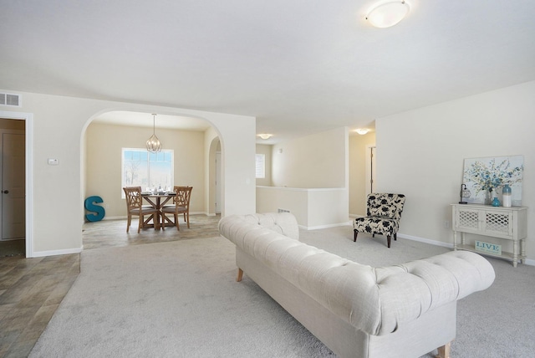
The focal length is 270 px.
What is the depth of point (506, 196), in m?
3.590
